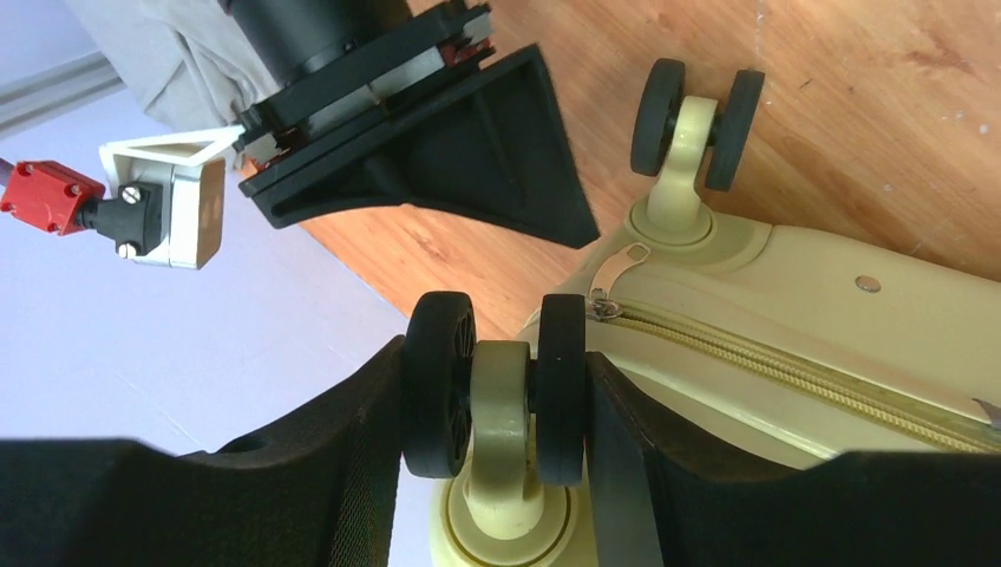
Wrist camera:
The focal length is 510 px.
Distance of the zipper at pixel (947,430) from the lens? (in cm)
16.2 cm.
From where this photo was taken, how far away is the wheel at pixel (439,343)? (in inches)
4.8 in.
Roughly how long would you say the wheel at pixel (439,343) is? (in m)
0.046 m.
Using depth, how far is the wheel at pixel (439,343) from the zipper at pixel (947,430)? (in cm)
16.5 cm.
